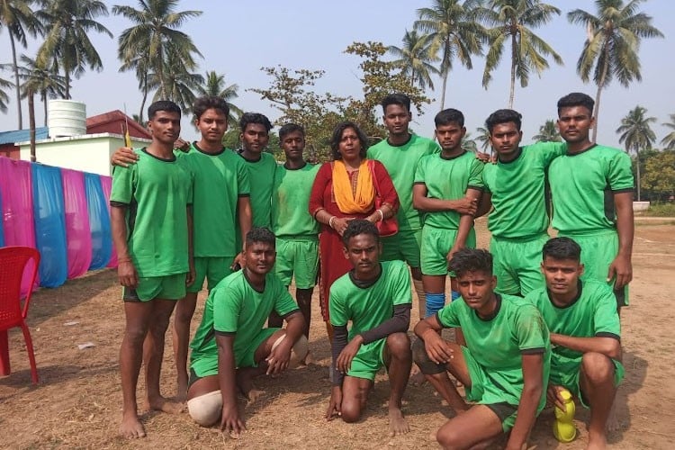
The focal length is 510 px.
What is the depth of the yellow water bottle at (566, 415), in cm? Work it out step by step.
Edge pixels: (564, 388), (564, 443)
Actual size ≈ 31.4 cm
Size in the image = 443 - 388 = 55 px
Distance from the camera = focal length × actual size / size in the image = 510 × 31.4 / 55 = 291.2 cm
